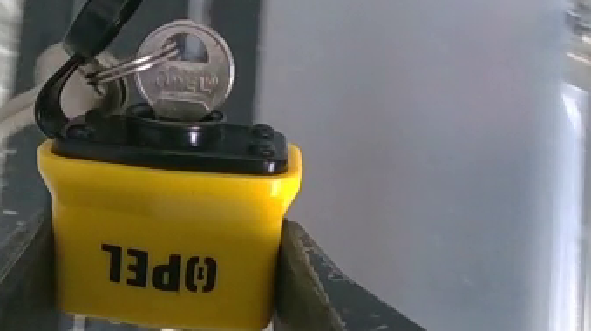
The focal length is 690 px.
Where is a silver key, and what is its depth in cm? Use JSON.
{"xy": [187, 89], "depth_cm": 12.9}
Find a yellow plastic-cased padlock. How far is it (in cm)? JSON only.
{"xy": [171, 249], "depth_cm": 12.5}
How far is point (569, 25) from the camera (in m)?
0.66
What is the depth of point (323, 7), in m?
0.46
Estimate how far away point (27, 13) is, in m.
0.35
